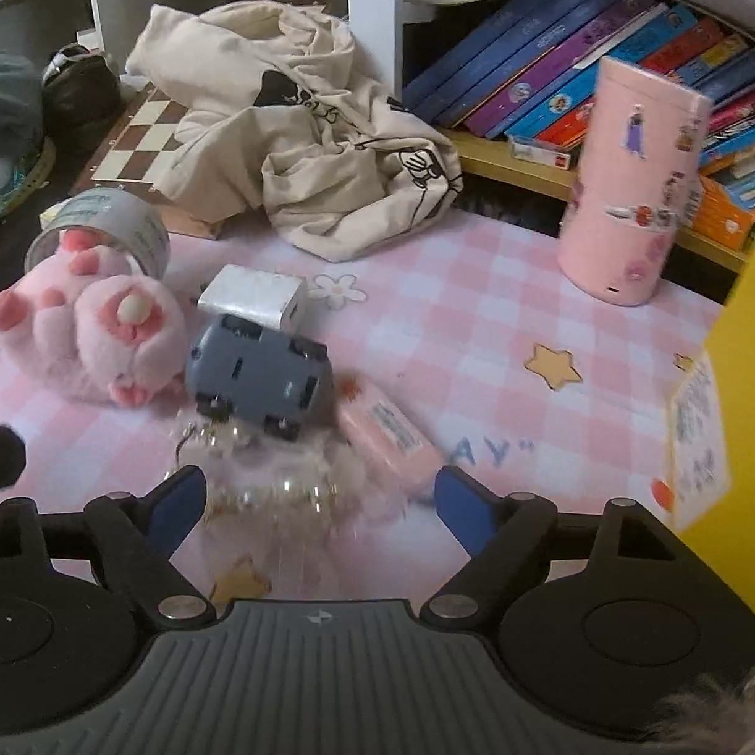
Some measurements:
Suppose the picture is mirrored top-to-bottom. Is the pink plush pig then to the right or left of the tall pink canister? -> left
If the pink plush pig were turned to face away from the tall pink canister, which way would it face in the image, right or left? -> left
